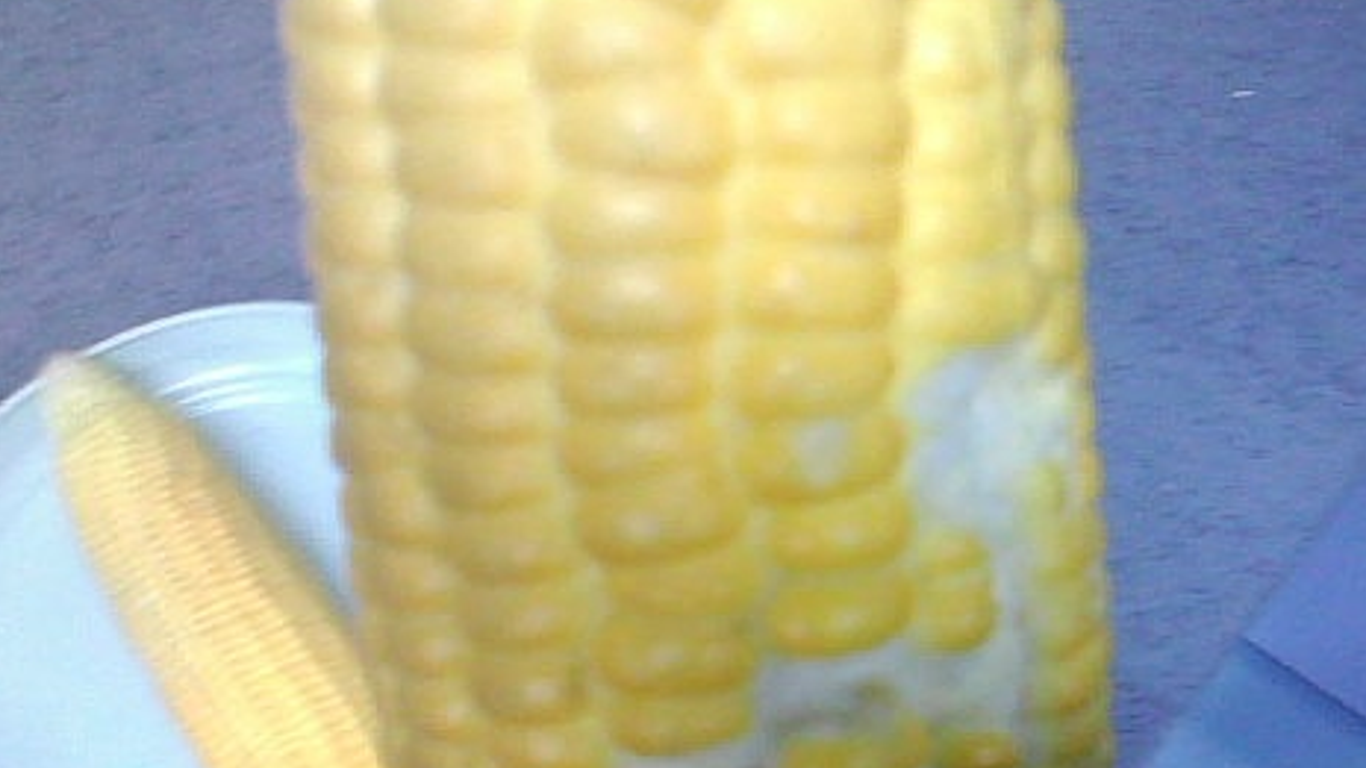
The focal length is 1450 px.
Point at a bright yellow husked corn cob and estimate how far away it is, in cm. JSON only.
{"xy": [696, 233], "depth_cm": 7.5}
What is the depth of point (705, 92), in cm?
7.3
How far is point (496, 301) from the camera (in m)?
0.077
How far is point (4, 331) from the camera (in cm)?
46.3
